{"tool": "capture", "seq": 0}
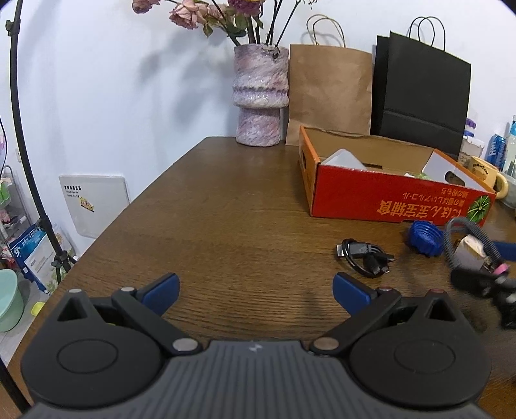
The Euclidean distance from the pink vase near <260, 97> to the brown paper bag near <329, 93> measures 0.170 meters.
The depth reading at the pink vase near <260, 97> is 0.475 meters.
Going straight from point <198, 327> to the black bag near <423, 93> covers 0.623 meters.
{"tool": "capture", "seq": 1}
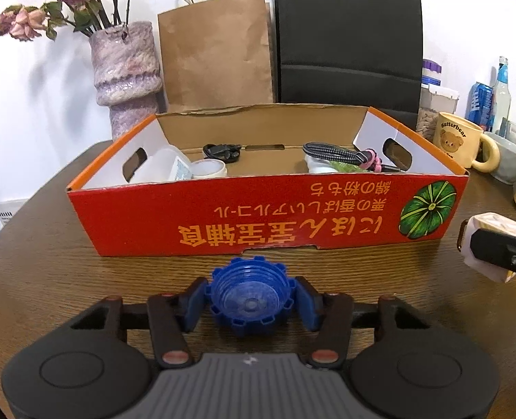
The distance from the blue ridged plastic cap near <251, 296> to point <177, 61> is 0.445 meters.
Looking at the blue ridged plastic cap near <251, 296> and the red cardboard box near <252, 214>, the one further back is the red cardboard box.
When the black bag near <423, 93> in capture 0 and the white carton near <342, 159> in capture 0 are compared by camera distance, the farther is the black bag.
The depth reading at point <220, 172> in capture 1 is 0.265 meters.
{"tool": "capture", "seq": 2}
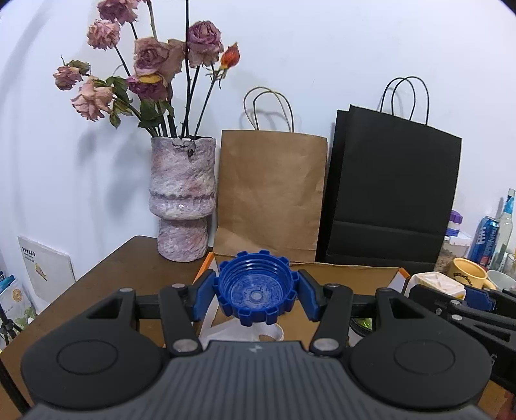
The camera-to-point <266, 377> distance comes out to 0.047 meters.
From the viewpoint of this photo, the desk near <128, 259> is 0.440 meters away.
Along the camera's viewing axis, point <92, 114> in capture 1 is 0.504 meters out.
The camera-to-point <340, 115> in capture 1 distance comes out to 0.352 meters.
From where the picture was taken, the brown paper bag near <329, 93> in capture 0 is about 0.501 meters away.
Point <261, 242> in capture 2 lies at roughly 0.470 meters from the camera.
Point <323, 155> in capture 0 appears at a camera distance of 0.478 meters.
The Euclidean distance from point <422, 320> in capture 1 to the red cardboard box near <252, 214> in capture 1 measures 0.125 meters.
